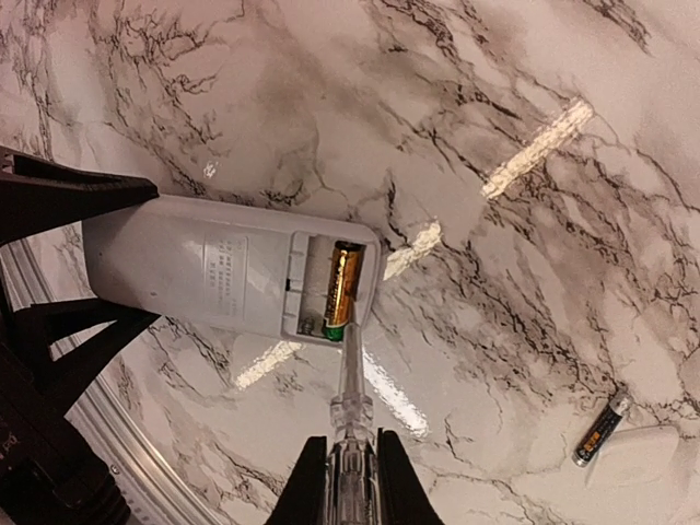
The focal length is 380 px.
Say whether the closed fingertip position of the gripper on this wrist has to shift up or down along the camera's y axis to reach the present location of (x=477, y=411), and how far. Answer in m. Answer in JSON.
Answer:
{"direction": "down", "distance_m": 0.020}

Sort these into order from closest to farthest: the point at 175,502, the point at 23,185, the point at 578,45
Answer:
the point at 23,185 → the point at 578,45 → the point at 175,502

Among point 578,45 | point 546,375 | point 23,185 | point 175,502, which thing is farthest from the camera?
point 175,502

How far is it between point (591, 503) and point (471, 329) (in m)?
0.13

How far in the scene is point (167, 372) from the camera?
21.4cm

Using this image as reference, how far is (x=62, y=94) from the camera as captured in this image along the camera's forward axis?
0.21 meters

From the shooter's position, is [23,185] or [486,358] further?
[486,358]

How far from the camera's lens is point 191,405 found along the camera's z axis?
0.699ft

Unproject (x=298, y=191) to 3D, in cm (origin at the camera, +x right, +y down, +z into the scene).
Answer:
(-2.0, -3.1, 16.7)

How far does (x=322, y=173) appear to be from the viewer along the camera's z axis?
0.533 feet

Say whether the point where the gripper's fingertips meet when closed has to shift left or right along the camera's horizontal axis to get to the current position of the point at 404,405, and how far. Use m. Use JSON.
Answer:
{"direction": "right", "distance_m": 0.028}

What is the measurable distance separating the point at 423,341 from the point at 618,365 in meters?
0.09

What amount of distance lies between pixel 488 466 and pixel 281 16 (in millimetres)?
245

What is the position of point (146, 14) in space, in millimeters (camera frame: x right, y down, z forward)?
(-121, -152, 178)

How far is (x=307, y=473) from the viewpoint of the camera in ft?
0.24

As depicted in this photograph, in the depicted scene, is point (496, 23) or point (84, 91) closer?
point (496, 23)

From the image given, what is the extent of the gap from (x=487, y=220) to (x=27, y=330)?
0.21 m

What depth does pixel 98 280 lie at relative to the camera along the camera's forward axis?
5.85 inches

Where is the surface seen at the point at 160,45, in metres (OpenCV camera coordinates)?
(-0.105, -0.125, 0.178)

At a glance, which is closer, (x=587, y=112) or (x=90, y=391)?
(x=587, y=112)

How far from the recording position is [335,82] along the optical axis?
0.503 ft

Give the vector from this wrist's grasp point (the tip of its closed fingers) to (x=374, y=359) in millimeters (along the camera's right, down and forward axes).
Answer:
(13, -5, 76)

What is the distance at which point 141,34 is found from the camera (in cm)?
18.0

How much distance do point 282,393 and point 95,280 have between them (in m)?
0.11

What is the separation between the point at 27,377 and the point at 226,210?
109mm

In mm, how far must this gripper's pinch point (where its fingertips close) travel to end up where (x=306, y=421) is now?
103

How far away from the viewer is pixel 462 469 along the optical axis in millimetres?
166
